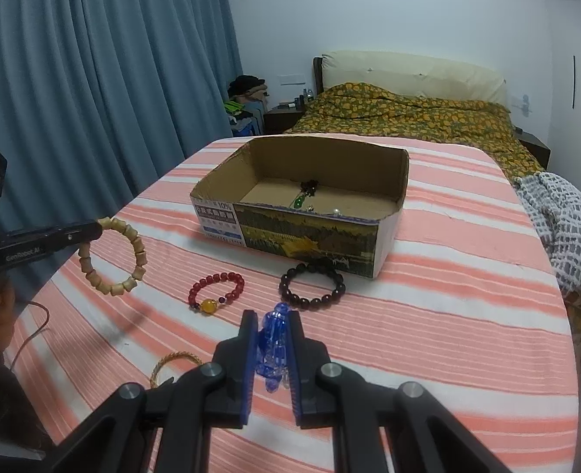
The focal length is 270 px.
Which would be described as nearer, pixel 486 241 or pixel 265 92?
pixel 486 241

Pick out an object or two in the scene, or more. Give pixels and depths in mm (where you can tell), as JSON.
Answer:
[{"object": "striped sheet", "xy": [448, 338], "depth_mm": 233}, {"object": "red bead bracelet", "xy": [216, 290]}, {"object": "gold bangle", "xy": [173, 366]}, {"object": "dark bead bracelet", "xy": [311, 285]}, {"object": "blue bead bracelet", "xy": [272, 344]}, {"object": "grey patterned blanket", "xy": [570, 233]}]

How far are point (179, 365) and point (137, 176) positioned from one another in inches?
60.23

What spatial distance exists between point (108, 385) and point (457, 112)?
2329mm

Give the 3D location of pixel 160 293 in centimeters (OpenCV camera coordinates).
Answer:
(-18.1, 7.9, 33.4)

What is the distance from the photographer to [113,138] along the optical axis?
4.047 ft

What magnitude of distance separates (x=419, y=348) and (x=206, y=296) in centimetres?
26.0

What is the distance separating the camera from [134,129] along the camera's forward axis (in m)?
1.336

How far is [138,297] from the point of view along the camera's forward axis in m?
0.331

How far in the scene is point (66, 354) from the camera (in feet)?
0.824

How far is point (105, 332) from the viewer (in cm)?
28.3

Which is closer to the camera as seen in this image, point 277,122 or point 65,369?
point 65,369

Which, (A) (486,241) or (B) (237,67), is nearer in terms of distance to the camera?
(A) (486,241)

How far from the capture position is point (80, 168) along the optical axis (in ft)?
3.503

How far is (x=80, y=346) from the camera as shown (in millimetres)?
263

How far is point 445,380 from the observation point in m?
0.198

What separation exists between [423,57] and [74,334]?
2561 millimetres

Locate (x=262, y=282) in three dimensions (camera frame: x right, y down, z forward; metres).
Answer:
(-0.036, 0.058, 0.332)
